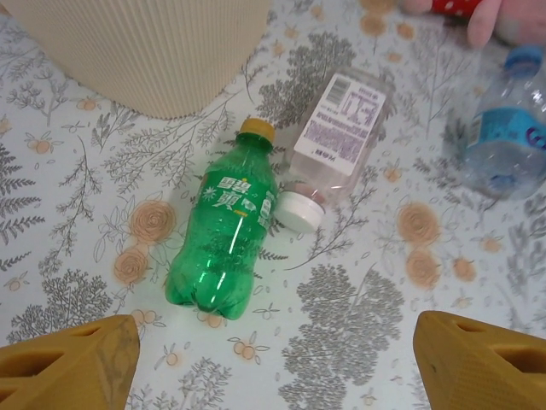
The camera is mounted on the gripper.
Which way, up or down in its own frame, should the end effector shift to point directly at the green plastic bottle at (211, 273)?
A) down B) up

A)

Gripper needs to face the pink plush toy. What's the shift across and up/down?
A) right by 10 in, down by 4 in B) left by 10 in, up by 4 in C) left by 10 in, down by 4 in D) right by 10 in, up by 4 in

D)

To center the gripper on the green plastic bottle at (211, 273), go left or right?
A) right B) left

B)

